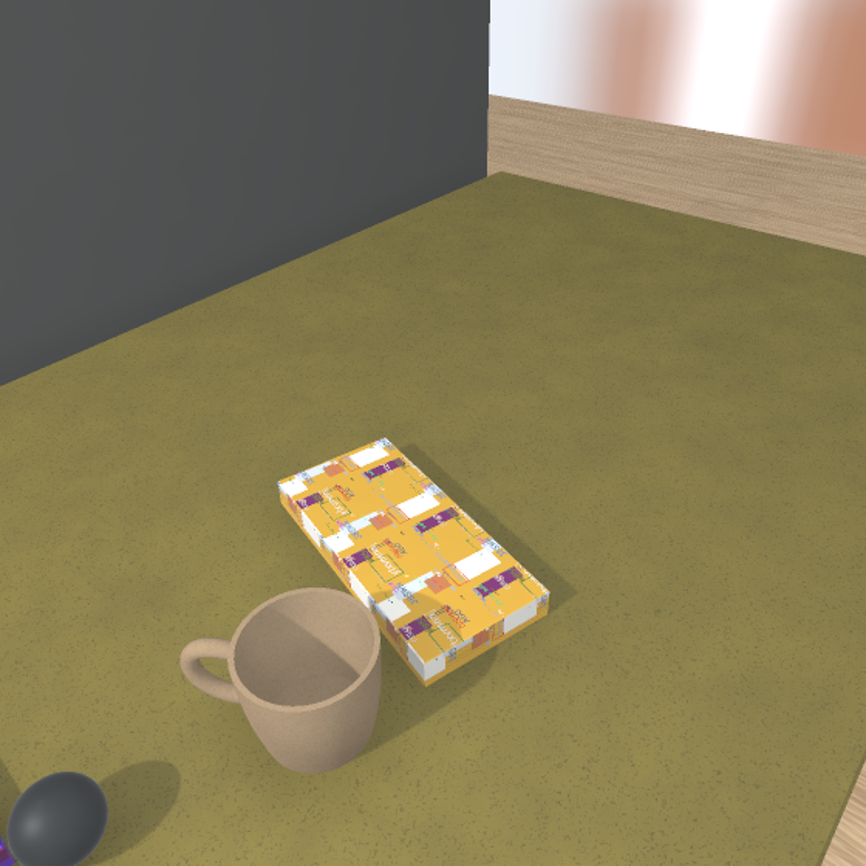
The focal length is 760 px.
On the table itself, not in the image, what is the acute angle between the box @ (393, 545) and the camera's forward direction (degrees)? 33°.
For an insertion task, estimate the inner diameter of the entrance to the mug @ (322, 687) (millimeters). 70 mm.
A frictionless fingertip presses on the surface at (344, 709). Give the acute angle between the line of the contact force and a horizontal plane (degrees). 1°.
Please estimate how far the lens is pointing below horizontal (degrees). 36°.
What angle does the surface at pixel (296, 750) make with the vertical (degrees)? 7°.
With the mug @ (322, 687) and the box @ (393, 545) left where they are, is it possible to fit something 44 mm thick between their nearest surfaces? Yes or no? No.
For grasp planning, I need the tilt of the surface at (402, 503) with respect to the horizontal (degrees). 0°.
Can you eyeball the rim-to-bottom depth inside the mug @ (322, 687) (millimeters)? 63 mm.
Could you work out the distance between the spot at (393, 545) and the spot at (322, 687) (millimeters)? 103 mm.
